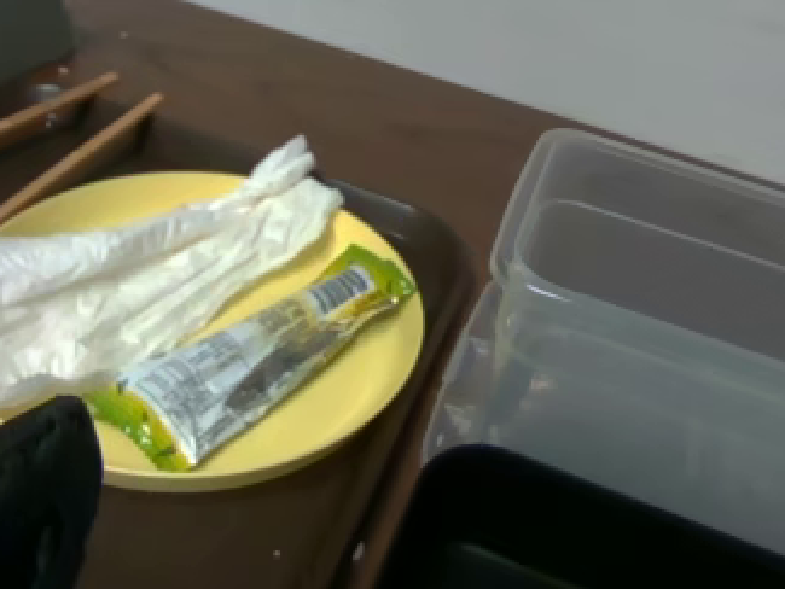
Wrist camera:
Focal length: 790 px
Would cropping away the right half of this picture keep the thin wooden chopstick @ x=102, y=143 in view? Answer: Yes
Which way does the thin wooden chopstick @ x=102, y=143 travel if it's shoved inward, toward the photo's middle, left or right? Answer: Right
